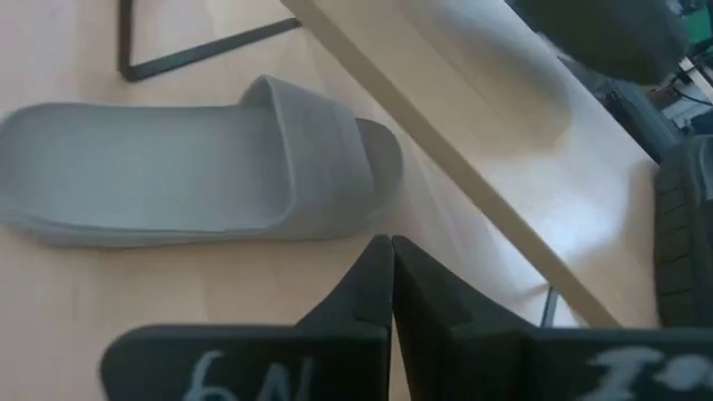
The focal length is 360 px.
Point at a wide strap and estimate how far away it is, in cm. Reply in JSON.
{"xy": [328, 162], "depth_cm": 22.9}
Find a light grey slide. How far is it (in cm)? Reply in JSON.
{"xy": [271, 167], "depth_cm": 24.2}
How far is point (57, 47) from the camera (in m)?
0.233
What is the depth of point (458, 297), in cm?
6.8
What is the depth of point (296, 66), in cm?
34.7
